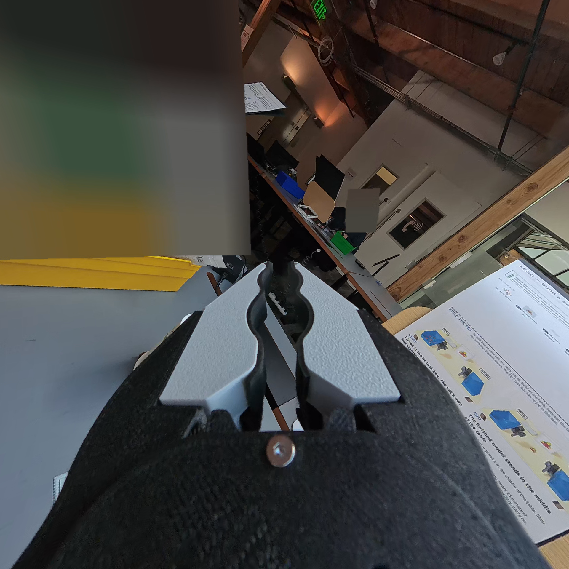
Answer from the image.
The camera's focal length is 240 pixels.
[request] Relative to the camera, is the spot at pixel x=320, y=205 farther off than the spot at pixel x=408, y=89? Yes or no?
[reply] no
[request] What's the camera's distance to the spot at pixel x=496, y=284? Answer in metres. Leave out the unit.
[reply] 0.40
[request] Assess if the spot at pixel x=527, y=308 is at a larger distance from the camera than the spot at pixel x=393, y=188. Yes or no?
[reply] no
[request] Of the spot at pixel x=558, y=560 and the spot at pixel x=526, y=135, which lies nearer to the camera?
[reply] spot at pixel x=558, y=560
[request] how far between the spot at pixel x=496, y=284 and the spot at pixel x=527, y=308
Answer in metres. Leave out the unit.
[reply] 0.05
